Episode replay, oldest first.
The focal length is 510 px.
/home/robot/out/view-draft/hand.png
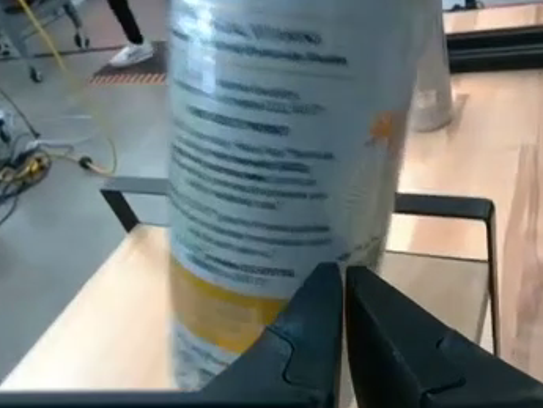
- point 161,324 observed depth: 234 millimeters
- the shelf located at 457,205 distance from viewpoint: 187 millimeters
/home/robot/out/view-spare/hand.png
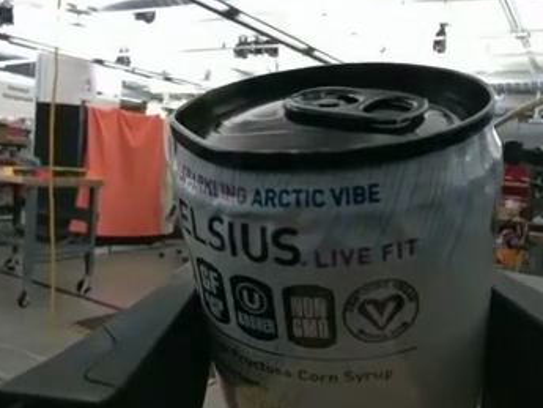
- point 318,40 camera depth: 4694 millimeters
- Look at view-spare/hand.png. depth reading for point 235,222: 70 millimeters
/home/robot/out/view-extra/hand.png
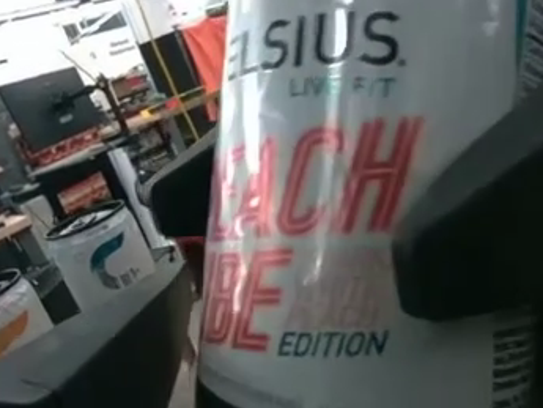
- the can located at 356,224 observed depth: 67 millimeters
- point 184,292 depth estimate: 102 millimeters
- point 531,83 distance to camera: 69 millimeters
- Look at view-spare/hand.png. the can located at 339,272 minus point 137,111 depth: -5194 millimeters
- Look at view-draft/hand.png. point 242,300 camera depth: 117 millimeters
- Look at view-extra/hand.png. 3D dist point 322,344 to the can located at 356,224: 17 millimeters
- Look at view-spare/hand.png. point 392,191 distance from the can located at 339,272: 13 millimeters
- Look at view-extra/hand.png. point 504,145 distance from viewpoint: 60 millimeters
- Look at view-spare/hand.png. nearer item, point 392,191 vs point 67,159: point 392,191
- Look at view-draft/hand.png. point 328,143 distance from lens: 100 millimeters
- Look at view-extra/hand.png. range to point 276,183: 74 millimeters
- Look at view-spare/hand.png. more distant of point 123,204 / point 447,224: point 123,204
